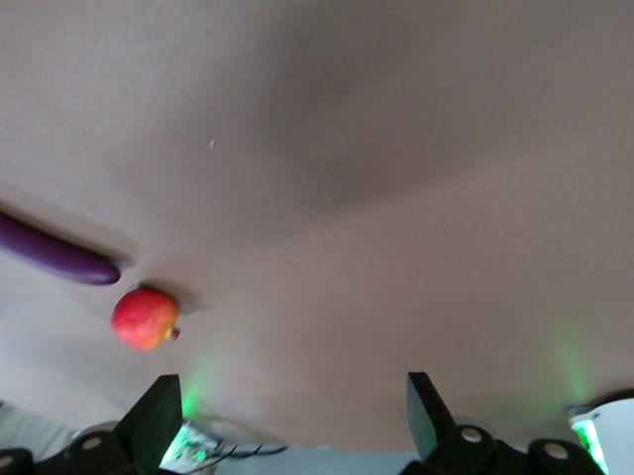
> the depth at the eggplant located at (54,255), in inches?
About 17.4 in
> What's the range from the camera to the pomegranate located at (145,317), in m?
About 0.479 m
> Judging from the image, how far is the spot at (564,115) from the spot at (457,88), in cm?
About 7.1 cm
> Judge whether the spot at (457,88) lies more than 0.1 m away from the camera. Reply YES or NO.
YES
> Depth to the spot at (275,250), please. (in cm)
About 40.4 cm
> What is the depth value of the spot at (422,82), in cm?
About 24.7 cm
